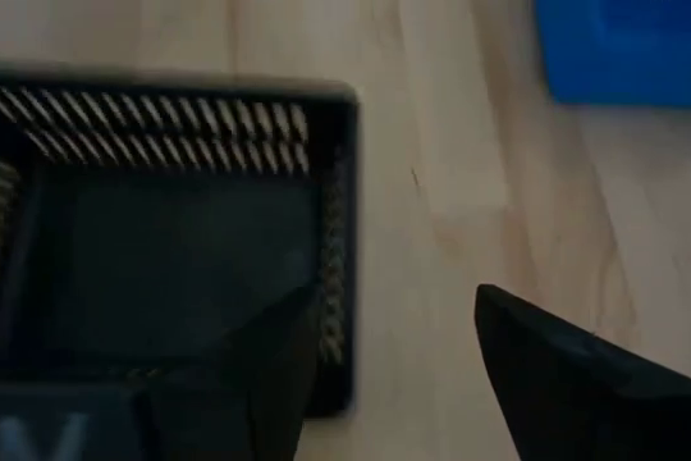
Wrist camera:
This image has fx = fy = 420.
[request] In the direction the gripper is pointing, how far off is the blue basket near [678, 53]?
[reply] around 0.088 metres
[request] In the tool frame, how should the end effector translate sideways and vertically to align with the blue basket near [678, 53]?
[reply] right 0.118 metres, up 0.068 metres
